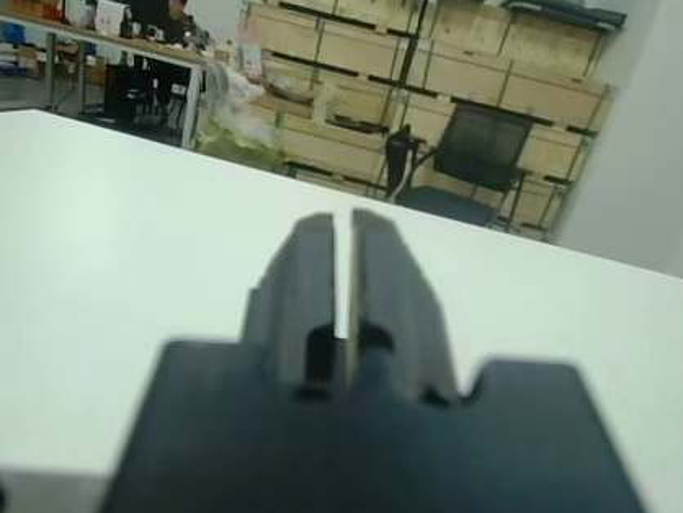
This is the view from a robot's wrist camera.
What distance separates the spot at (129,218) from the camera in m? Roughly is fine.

0.4 m.

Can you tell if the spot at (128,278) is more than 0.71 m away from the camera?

No.

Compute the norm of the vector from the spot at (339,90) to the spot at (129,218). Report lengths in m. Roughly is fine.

3.0 m.

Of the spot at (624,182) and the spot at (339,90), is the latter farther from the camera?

Yes.

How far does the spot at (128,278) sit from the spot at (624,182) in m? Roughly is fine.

2.8 m.

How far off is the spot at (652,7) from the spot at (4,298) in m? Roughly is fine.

2.9 m.

